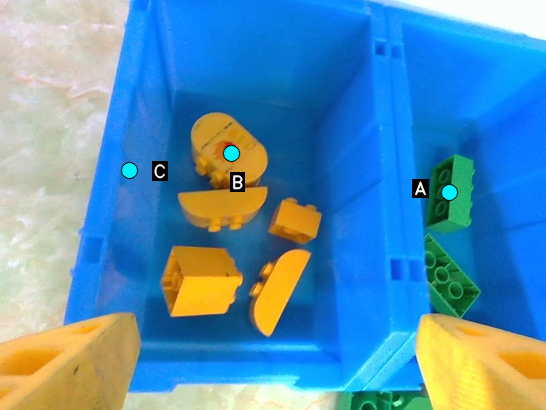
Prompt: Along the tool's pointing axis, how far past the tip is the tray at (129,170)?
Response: 8.8 centimeters in the pointing direction.

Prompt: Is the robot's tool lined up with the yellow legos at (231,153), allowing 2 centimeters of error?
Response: no

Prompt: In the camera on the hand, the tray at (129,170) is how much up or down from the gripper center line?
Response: Approximately 0.4 centimeters up.

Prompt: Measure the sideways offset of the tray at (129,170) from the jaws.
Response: 7.7 centimeters left or so.

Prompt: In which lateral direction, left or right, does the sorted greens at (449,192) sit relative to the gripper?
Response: Right.

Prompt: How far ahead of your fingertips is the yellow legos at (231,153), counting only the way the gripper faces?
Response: 16.6 centimeters ahead.

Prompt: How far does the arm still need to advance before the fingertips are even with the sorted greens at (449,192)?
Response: I'd say 18.9 centimeters.

